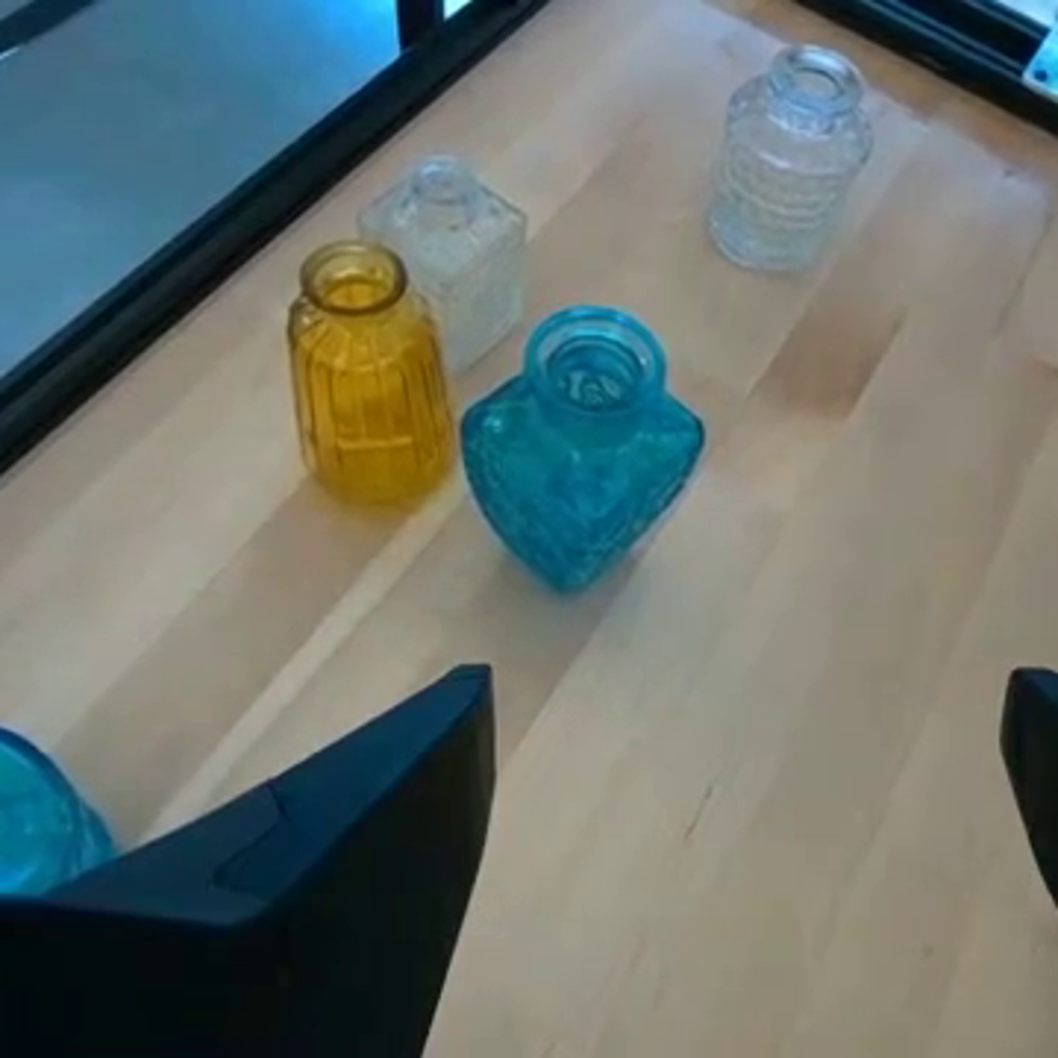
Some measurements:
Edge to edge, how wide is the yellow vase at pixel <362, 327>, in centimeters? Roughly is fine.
about 5 centimeters
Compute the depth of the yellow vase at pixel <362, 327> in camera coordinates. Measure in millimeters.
about 340 millimeters
